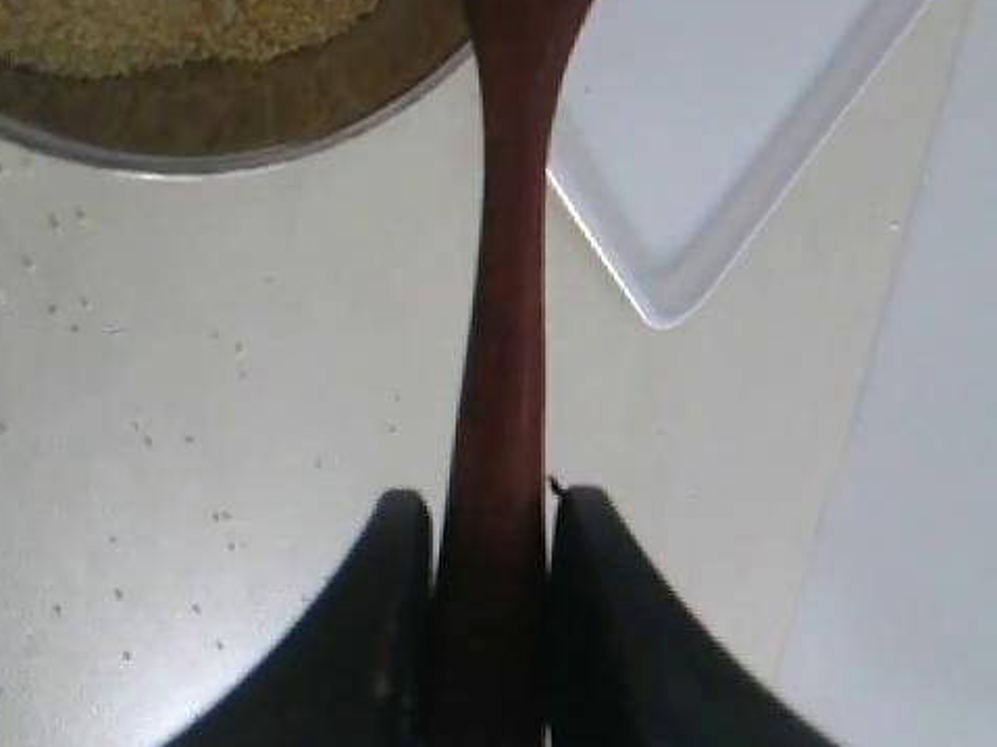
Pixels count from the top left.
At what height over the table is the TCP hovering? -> I'd estimate 5.2 inches.
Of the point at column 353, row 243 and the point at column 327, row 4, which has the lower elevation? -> It's the point at column 353, row 243.
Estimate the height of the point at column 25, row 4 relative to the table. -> Its height is 1.8 inches.
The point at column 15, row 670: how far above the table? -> It's 0.0 inches up.
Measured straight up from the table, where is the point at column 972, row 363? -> It's 2.5 inches up.
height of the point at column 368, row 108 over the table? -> It's 2.6 inches up.
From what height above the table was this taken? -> The camera is at 7.3 inches.
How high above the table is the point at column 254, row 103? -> Its height is 2.2 inches.
